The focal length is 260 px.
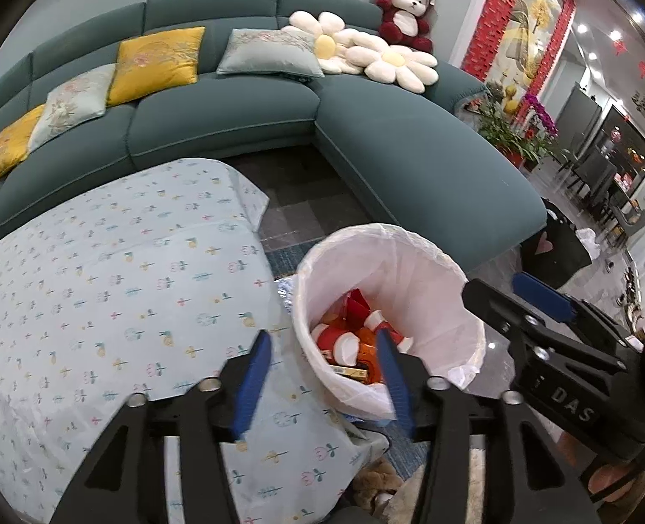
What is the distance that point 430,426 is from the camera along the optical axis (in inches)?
2.37

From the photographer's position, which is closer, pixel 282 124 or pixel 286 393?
pixel 286 393

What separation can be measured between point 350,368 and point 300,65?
103.6 cm

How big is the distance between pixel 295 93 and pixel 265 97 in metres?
0.12

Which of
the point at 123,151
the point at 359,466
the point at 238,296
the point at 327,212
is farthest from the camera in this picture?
the point at 327,212

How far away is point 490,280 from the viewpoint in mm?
982

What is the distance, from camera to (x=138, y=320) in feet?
0.79

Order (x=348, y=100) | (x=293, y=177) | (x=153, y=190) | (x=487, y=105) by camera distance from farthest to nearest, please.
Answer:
(x=487, y=105) > (x=293, y=177) > (x=348, y=100) > (x=153, y=190)

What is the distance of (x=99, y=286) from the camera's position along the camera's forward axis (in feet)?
0.82

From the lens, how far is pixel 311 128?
2.914 feet

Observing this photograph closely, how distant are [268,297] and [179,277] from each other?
0.11 meters

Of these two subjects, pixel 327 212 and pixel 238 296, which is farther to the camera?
pixel 327 212

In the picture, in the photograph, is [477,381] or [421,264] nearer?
[421,264]

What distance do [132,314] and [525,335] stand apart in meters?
0.35

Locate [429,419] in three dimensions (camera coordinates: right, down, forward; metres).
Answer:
(0.032, 0.046, 0.062)

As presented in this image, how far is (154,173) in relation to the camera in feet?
1.27

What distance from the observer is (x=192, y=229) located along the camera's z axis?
0.33m

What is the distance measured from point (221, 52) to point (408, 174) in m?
1.04

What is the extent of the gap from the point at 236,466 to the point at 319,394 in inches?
4.44

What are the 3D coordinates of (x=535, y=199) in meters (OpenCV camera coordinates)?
(0.812, -0.243, 0.734)

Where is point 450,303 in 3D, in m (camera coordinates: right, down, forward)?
(0.186, 0.060, 0.346)

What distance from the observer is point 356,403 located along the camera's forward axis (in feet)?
0.68

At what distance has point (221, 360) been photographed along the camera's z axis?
0.24m
